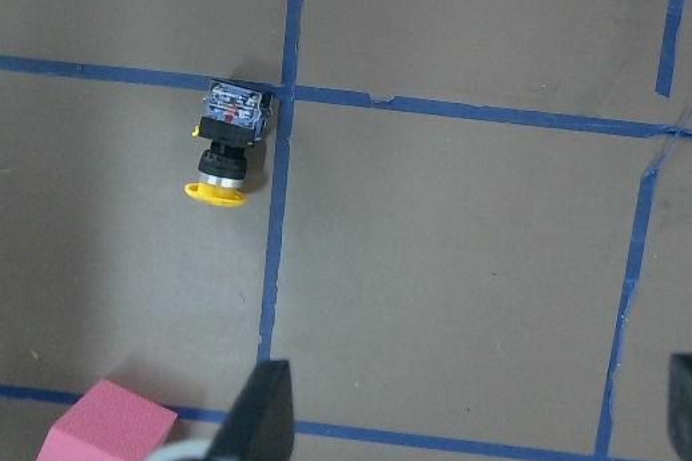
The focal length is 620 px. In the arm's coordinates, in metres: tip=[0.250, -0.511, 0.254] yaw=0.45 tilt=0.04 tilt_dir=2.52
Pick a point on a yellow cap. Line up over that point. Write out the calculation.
Yellow cap: pixel (230, 198)
Going straight down, the gripper lands at: (459, 209)
Error right in the picture: about -0.145 m
Error up in the picture: about 0.012 m
Picture right, in the arm's axes = (cos(yaw), sin(yaw)) = (cos(0.45), sin(0.45)) = (0.900, 0.435)
Picture up, in the arm's axes = (-sin(yaw), cos(yaw)) = (-0.435, 0.900)
Move = error right * picture right + error up * picture up = -0.145 * (0.900, 0.435) + 0.012 * (-0.435, 0.900) = (-0.136, -0.052) m
New position = tip + move = (0.250, -0.511) + (-0.136, -0.052) = (0.114, -0.563) m
Distance to move = sqrt((-0.136)^2 + (-0.052)^2) = 0.146 m
Lined up before moving (within 0.02 m)? 0.146 >= 0.02, so no
